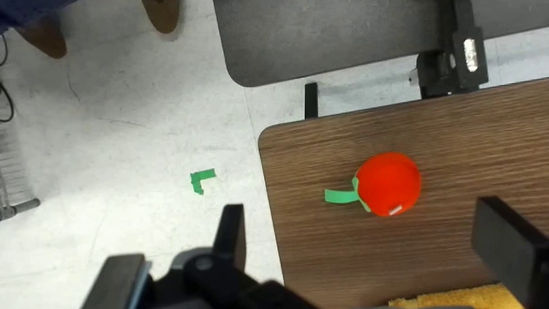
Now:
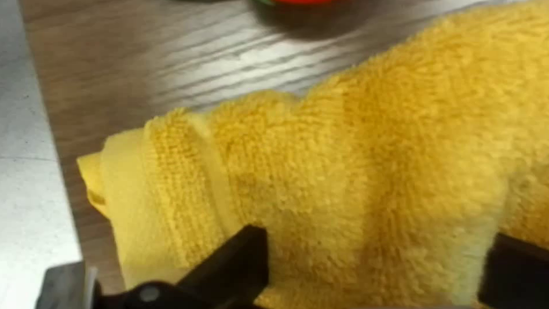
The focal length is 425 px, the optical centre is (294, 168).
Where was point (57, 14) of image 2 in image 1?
[280, 185]
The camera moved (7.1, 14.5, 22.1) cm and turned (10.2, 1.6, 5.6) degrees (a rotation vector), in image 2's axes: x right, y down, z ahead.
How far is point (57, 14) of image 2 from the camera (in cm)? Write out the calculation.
In image 1: (280, 185)
Lens distortion: small
Corrected for the turn = (280, 185) rotated by (-10.2, -1.6, -5.6) degrees = (273, 264)
Parallax in y = 264 - 14 = 250 px
Pixels from centre = 264 - 168 = 96 px
Depth = (focal length * move down - pixels from centre * move ahead) / parallax = (425 * 14.5 - 96 * 22.1) / 250 = (6162.5 - 2121.6) / 250 = 4040.9 / 250 = 16.2 cm
